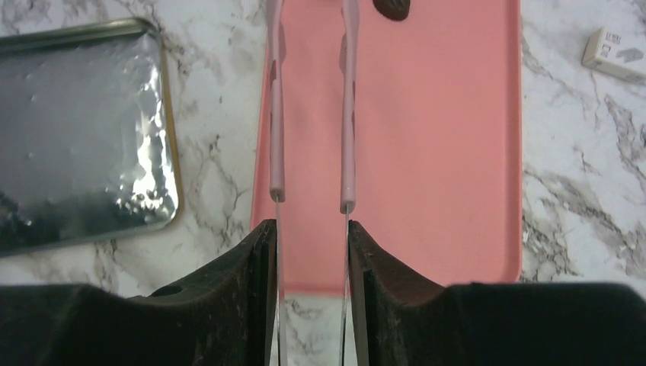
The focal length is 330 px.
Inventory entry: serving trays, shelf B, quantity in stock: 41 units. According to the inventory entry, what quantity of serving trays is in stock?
The quantity of serving trays in stock is 41 units.
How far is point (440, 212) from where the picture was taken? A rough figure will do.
about 11 in
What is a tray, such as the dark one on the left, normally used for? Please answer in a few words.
Holding or carrying items
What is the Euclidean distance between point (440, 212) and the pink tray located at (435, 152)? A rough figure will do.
about 2 in
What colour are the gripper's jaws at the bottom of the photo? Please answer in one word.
Black
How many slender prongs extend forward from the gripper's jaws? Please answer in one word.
Two
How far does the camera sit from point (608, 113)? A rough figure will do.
about 12 in
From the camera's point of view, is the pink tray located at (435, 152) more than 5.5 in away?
yes
